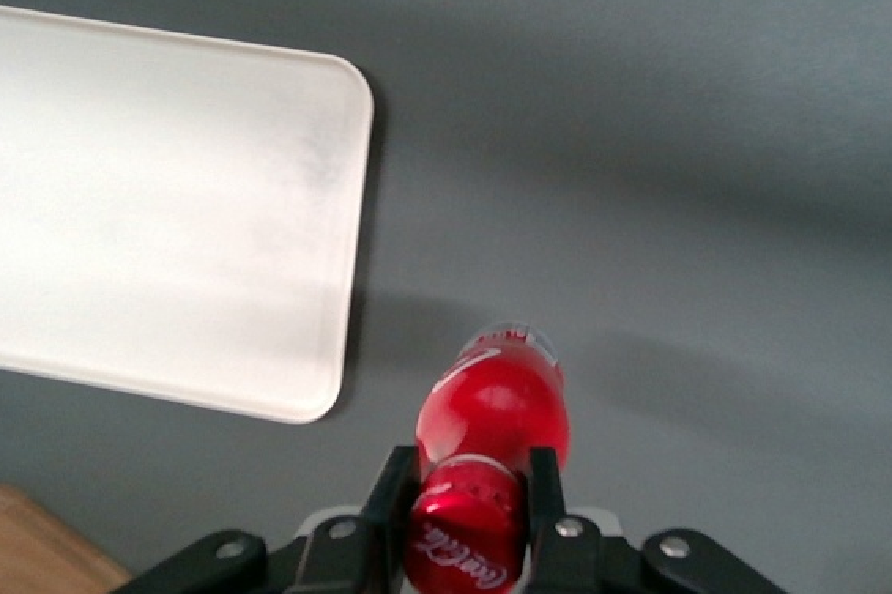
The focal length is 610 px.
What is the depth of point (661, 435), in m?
0.449
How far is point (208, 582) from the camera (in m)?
0.095
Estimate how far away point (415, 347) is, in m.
0.454
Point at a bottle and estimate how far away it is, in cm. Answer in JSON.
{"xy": [492, 429], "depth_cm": 15.8}
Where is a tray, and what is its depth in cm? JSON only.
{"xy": [180, 226], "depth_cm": 45.3}
